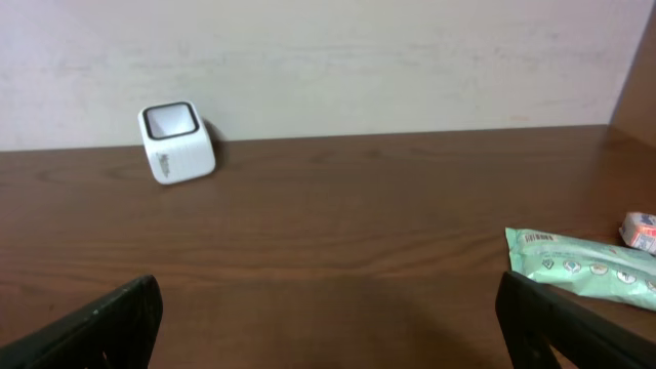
Ignoring left-right and up-down, how far ahead of the fingers along the approach axis is the mint packet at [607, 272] (centimetres)? Answer: 16 cm
How far to the side of the end effector does the mint packet lie (centimetres)? Answer: right 24 cm
